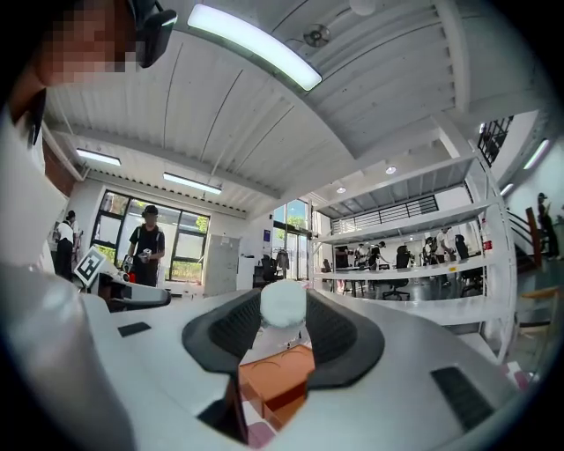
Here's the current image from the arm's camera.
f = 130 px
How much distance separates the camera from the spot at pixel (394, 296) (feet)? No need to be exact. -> Approx. 7 feet.
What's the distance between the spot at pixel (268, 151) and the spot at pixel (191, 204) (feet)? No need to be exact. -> Approx. 10 feet.
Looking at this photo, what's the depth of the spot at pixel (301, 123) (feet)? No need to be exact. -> Approx. 5 feet.
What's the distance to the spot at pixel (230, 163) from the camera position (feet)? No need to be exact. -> Approx. 8 feet.
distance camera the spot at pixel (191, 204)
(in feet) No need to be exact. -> Approx. 12 feet.
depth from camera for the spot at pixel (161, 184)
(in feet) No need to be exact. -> Approx. 9 feet.
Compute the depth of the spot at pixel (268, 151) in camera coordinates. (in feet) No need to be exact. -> Approx. 7 feet.
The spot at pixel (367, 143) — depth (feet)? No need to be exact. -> Approx. 6 feet.
